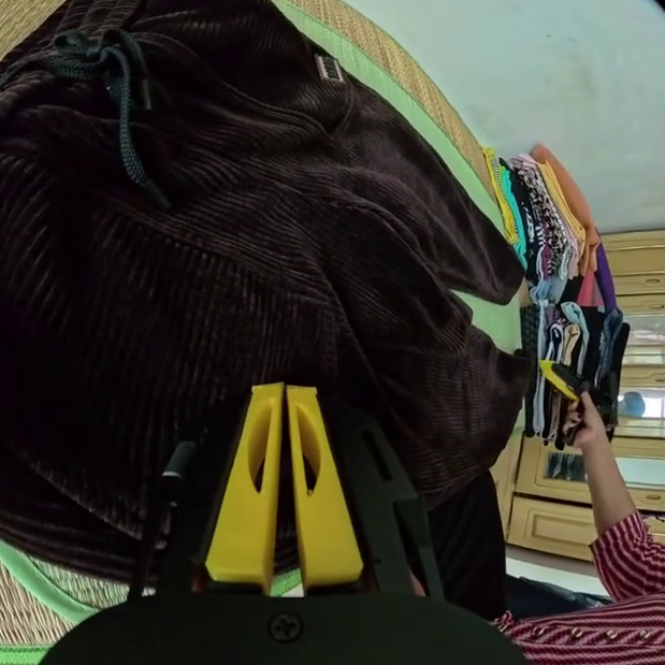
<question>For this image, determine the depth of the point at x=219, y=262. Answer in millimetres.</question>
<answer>I'd say 152 mm.</answer>
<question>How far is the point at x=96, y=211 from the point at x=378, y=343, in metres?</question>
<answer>They're about 0.212 m apart.</answer>
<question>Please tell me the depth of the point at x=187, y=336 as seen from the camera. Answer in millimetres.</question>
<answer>Roughly 130 mm from the viewpoint.</answer>
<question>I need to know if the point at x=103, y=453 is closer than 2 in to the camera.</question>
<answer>no</answer>
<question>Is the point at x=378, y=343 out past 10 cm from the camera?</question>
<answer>yes</answer>
